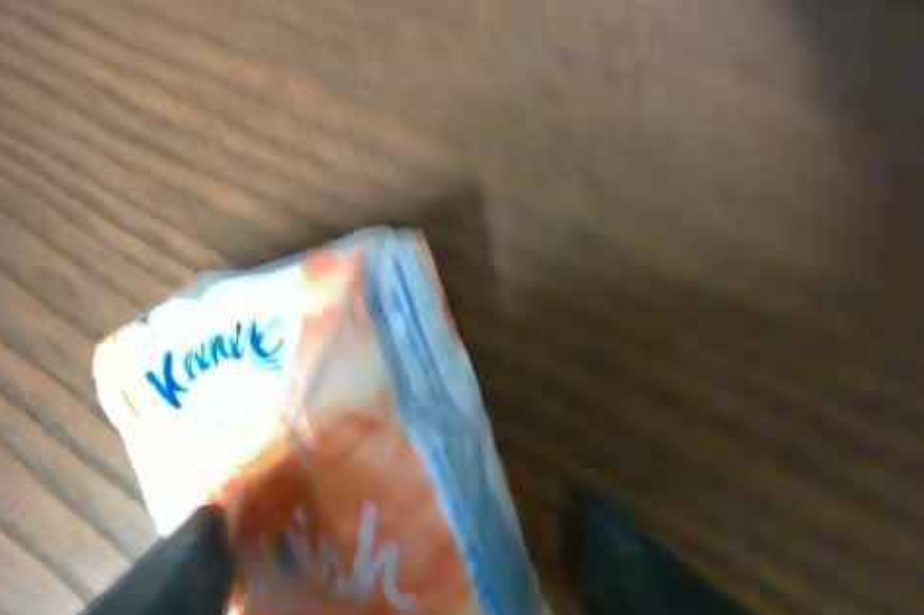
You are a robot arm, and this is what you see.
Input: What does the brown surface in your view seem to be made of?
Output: Wood, or a wood-look material
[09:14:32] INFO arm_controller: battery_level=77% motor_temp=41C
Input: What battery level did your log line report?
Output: 77%
Input: Compute the x-y correction (gripper frame, no approach) needed to point the gripper at the packet seen at (290, 418). Report lengths in mm.
Output: left by 12 mm, up by 24 mm
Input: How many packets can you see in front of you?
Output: Just one
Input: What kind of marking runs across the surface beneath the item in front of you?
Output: Wood-grain lines
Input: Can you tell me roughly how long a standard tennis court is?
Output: A standard tennis court is about 23.8 metres (78 feet) long.
